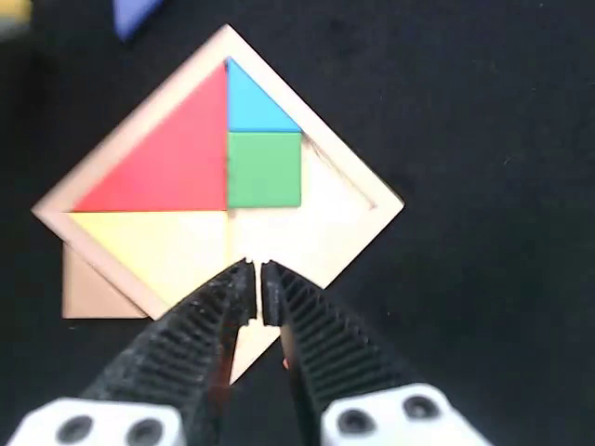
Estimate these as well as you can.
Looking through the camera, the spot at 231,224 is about 20.4 centimetres away.
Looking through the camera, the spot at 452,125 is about 21.8 centimetres away.
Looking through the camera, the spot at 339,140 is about 20.7 centimetres away.
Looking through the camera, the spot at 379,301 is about 21.7 centimetres away.
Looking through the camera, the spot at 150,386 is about 8.3 centimetres away.
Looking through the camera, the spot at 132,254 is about 19.6 centimetres away.
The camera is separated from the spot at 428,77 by 21.5 centimetres.
